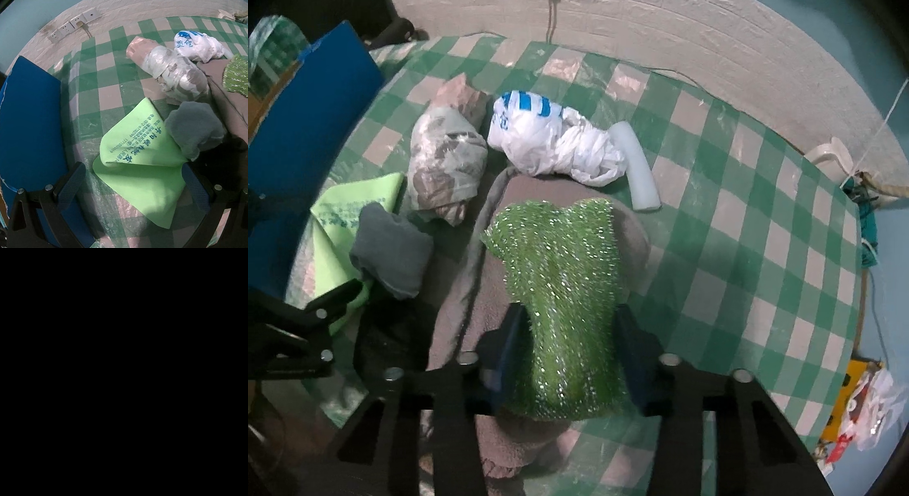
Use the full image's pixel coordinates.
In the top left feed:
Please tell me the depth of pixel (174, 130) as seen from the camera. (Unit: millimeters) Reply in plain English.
The distance from the camera to pixel (174, 130) is 95 mm.
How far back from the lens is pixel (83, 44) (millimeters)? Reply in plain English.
From the viewpoint of this photo, pixel (83, 44) is 187 mm away.
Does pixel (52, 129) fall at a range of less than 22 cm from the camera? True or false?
True
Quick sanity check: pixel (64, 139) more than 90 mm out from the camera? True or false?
True
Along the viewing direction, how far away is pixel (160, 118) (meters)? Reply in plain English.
Pixel (160, 118) appears at a camera distance of 0.130 m.
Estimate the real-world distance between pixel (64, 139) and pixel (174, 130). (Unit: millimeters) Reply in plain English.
The straight-line distance between pixel (64, 139) and pixel (174, 130) is 159 mm.
